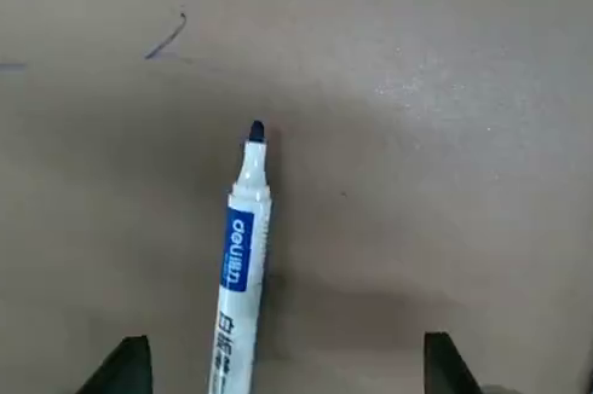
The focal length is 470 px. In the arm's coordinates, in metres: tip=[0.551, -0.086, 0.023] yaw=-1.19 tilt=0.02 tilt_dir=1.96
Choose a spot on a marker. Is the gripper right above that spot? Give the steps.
Marker: pixel (249, 202)
Going straight down, the gripper lands at: (295, 314)
Gap right in the picture ≈ -0.014 m
Gap up in the picture ≈ 0.045 m
Picture right, in the arm's axes = (cos(yaw), sin(yaw)) = (cos(-1.19), sin(-1.19)) = (0.372, -0.928)
Picture up, in the arm's axes = (-sin(yaw), cos(yaw)) = (0.928, 0.372)
Move = gap right × picture right + gap up × picture up = -0.014 × (0.372, -0.928) + 0.045 × (0.928, 0.372) = (0.037, 0.030) m
Target = tip + move = (0.551, -0.086) + (0.037, 0.030) = (0.588, -0.056) m
Distance to move = √(0.037² + 0.030²) = 0.048 m
Lined up (within 0.02 m)? 0.048 ≥ 0.02, so no
